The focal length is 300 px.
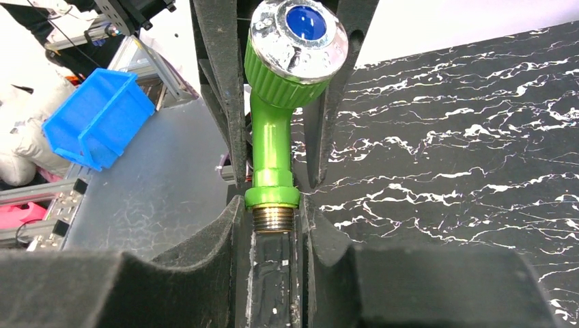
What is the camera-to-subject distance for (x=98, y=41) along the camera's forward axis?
1.129 meters

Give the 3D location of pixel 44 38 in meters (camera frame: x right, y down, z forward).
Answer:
(-0.940, -0.492, 1.122)

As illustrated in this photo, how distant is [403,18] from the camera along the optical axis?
0.691m

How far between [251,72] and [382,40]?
0.721 metres

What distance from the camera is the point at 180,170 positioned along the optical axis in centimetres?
66.8

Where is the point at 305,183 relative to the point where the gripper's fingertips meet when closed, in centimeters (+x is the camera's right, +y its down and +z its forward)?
(3.8, 1.4, 42.1)

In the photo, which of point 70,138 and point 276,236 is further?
point 70,138

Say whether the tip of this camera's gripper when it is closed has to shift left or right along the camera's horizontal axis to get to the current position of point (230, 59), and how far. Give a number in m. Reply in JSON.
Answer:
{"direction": "left", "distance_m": 0.020}

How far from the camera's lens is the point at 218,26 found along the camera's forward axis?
133mm

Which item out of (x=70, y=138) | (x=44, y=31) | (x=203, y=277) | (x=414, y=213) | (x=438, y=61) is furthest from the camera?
(x=44, y=31)

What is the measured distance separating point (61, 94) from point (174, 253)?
2262 mm

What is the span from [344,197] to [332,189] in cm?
2.8

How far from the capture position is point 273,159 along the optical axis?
0.138 m

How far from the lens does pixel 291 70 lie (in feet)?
0.337

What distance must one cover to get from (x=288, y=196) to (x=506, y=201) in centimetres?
48.1

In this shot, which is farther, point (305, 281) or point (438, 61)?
point (438, 61)

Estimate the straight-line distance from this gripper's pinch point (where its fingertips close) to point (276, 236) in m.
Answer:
0.391

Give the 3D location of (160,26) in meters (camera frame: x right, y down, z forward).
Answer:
(-0.228, -0.247, 0.515)

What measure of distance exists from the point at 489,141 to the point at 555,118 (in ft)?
0.403

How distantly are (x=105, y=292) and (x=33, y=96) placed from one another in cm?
222.7

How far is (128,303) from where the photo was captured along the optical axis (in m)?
0.039

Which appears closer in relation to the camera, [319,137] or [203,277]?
[203,277]

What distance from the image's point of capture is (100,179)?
28.23 inches

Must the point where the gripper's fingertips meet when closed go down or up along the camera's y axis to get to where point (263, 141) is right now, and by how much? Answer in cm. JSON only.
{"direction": "up", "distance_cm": 3.0}

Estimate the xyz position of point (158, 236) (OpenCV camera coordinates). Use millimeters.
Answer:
(-261, 138, 582)

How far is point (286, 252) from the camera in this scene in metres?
0.504

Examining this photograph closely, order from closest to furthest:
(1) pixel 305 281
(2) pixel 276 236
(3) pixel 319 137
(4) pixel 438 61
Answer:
(1) pixel 305 281 → (3) pixel 319 137 → (2) pixel 276 236 → (4) pixel 438 61
